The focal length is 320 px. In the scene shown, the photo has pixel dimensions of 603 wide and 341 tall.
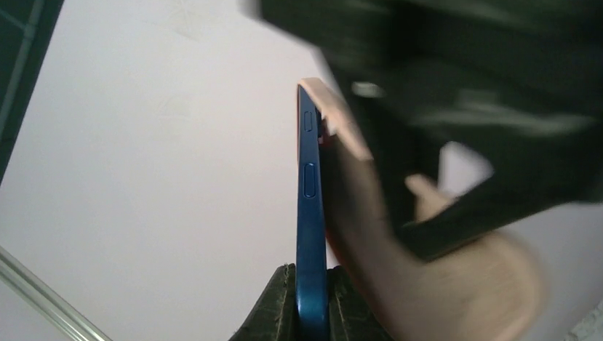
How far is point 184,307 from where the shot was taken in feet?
1.854

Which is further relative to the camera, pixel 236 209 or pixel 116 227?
pixel 116 227

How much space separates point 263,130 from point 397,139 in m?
0.410

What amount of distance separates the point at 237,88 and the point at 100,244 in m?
0.398

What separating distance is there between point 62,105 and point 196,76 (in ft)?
0.913

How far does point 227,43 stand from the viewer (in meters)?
0.482

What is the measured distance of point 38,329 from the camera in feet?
2.126

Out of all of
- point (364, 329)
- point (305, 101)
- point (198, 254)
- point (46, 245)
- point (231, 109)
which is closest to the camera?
point (364, 329)

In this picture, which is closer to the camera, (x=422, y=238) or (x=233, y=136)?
(x=422, y=238)

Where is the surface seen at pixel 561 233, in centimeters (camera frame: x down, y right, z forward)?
(8.1, 33.4, 39.7)

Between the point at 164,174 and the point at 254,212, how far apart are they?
0.569ft

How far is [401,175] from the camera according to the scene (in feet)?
0.316

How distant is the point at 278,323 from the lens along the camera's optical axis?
2.40 inches

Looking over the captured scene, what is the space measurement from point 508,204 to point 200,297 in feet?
1.900

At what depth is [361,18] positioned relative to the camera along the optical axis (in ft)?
0.209

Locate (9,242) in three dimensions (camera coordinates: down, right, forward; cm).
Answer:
(14.7, -59.7, 64.6)

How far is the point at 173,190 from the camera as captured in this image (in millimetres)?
538

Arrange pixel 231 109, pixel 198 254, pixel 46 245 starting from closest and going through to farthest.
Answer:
pixel 231 109, pixel 198 254, pixel 46 245

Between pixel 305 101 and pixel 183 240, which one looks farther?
pixel 183 240

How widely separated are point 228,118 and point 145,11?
223mm

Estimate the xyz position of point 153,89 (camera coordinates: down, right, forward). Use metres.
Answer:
(-0.134, -0.244, 0.521)

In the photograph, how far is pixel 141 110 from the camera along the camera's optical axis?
0.531 metres

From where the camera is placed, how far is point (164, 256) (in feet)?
1.838
